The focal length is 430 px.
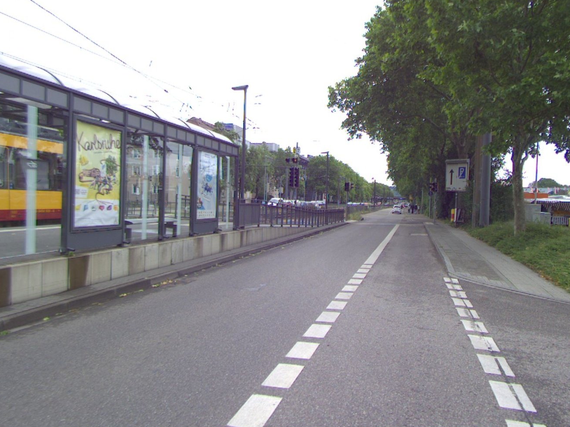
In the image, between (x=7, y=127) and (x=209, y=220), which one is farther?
(x=7, y=127)

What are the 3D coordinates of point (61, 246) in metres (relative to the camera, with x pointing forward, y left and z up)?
(6.96, 3.58, -0.51)

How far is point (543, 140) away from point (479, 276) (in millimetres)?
13757

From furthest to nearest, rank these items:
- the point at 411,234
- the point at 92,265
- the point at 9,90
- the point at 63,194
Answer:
the point at 411,234 > the point at 92,265 > the point at 63,194 > the point at 9,90

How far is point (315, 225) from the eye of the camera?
23.1 meters

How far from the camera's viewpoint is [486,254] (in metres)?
11.9

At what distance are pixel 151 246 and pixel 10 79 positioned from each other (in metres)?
4.07

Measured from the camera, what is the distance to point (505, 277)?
339 inches

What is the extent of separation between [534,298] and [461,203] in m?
23.7

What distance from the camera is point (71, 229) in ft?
23.4

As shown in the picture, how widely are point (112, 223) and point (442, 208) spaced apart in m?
36.1

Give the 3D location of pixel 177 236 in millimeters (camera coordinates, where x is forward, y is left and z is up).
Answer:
(10144, 2516, -519)

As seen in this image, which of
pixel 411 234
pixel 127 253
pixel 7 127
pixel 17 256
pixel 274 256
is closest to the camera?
pixel 17 256

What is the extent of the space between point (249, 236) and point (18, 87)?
9.11m

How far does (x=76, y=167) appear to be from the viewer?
7188 mm

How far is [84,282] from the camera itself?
7.16 metres

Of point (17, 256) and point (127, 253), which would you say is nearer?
point (17, 256)

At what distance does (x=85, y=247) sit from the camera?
765cm

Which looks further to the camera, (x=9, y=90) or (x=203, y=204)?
(x=203, y=204)

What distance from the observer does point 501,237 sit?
1441cm

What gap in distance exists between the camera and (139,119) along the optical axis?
28.8 ft

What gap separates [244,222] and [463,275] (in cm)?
749

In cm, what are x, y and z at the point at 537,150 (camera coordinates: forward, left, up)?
(1762, -1046, 253)
